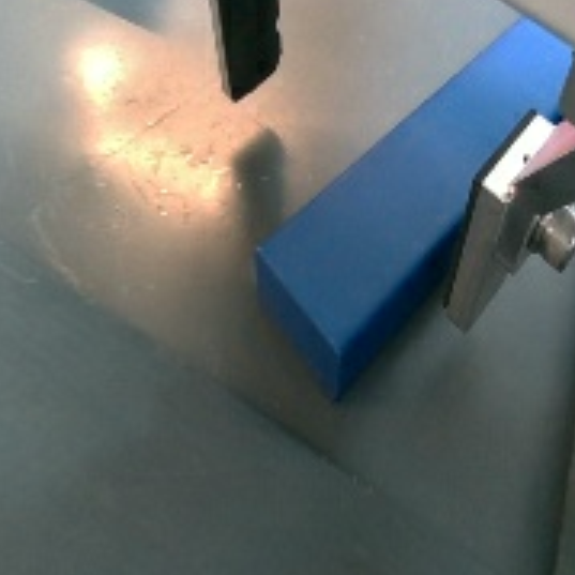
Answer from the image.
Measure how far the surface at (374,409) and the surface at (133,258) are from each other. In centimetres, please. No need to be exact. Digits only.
8
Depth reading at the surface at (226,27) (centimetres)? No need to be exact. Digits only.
16
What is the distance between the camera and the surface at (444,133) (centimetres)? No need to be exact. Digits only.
15
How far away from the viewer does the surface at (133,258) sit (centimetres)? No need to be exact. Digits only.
16
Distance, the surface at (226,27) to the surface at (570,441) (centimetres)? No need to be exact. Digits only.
14
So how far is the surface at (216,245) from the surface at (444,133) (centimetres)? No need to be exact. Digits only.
7
